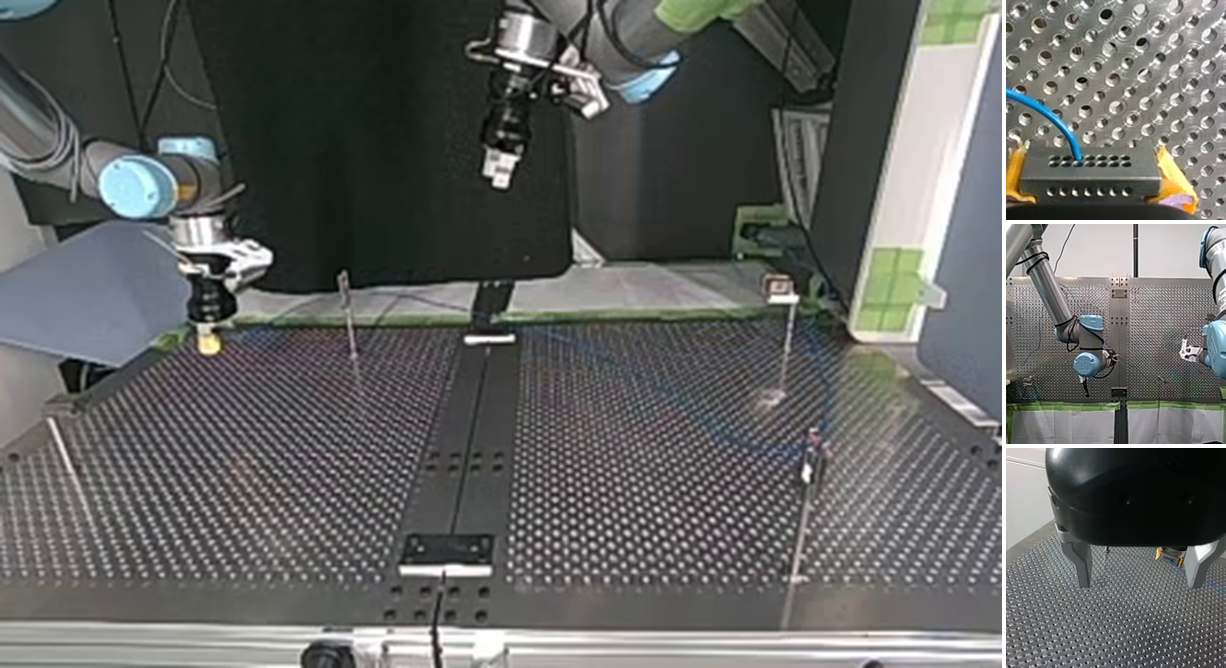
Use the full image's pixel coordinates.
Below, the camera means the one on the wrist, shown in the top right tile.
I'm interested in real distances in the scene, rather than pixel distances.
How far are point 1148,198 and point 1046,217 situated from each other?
0.042 meters

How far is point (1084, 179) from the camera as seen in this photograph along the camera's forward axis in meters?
0.110

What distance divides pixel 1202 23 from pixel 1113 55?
56 mm

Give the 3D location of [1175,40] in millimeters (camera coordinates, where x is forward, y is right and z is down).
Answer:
(237, 36, -43)

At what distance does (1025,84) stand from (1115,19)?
6.9 centimetres

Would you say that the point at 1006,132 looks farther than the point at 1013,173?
Yes

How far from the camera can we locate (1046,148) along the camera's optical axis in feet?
0.408

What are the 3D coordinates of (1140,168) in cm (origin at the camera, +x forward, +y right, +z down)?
(11.5, 0.7, 1.7)

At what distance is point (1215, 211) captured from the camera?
302 millimetres

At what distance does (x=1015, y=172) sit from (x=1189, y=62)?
0.156 meters

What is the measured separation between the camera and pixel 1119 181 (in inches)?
4.35

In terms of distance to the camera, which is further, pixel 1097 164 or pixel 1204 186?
pixel 1204 186

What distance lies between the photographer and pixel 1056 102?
0.246 metres

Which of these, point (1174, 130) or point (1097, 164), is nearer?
point (1097, 164)

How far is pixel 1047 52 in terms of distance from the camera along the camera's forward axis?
23.3 centimetres

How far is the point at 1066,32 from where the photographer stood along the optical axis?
8.91 inches

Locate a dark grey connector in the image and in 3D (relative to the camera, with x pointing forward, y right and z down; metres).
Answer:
(1091, 178), at (0.110, -0.007, 0.020)

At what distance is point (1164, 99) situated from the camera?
254mm
